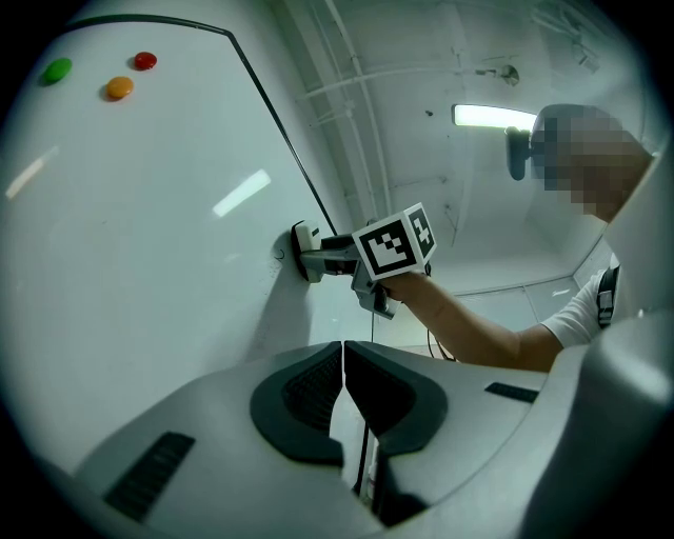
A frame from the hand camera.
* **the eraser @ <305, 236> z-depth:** 25.9 cm
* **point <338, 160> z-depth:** 182.7 cm
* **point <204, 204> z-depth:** 13.8 cm
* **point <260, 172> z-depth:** 22.2 cm
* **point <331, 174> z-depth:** 171.5 cm
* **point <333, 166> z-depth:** 181.3 cm
